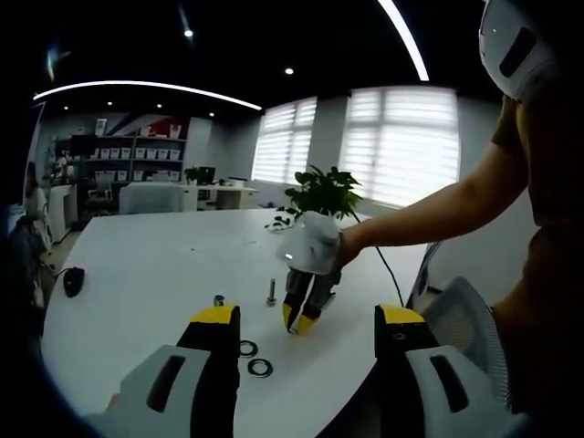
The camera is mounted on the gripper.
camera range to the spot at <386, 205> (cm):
225
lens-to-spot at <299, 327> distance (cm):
28
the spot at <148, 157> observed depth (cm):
321
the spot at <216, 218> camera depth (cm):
100
